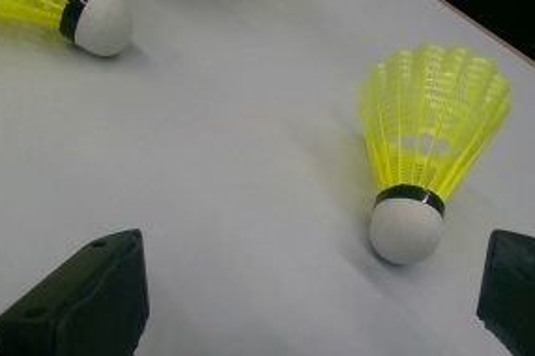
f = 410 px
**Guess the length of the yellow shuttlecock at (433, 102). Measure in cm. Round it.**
7 cm

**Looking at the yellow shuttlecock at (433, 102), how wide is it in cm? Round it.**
5 cm

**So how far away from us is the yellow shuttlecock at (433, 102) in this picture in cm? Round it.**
16 cm

